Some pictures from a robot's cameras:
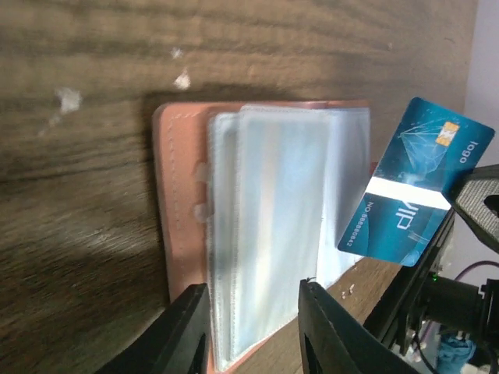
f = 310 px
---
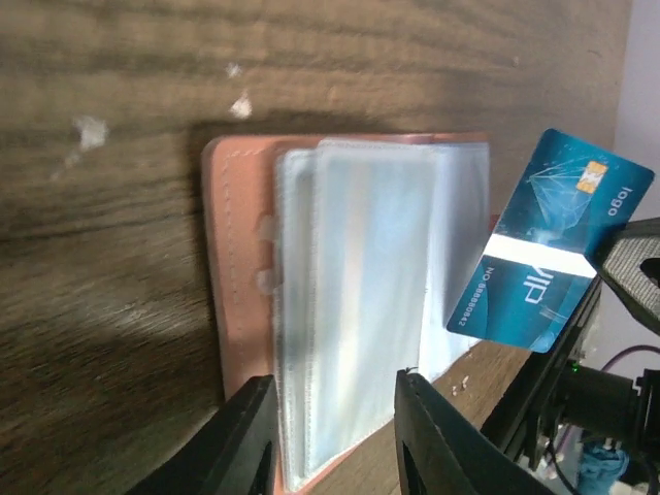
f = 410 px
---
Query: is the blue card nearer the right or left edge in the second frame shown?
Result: right
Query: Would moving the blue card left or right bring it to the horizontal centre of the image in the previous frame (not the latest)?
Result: left
